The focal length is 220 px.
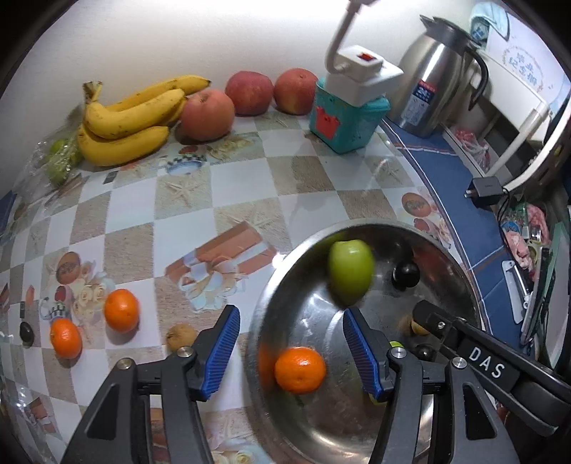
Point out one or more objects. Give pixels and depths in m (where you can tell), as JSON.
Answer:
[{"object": "small brown fruit", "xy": [180, 336], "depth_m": 0.137}, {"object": "steel bowl", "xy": [286, 275], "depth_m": 0.158}, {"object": "steel kettle", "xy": [439, 75]}, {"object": "green fruit", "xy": [350, 274], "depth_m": 0.168}]

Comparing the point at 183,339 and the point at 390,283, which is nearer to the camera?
the point at 183,339

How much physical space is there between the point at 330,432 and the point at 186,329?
0.15m

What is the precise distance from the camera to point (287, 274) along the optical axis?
0.519 ft

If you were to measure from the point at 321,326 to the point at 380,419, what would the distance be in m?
0.11

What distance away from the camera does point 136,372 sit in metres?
0.06

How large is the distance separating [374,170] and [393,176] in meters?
0.03

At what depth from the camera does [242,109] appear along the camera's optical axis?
0.868ft

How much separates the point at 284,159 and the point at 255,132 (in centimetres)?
6.9

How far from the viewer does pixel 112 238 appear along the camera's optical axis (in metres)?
0.18

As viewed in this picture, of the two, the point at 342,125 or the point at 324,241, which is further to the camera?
the point at 342,125

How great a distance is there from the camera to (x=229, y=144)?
0.817 feet

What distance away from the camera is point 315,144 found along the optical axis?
0.27m

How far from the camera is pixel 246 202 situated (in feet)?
0.70

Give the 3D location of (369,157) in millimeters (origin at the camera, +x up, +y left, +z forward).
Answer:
(132, -114, 276)

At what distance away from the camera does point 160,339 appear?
6.00 inches

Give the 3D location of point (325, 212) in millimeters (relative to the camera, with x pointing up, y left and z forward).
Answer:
(40, -37, 222)

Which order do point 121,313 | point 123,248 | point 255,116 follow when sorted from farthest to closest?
point 255,116
point 123,248
point 121,313
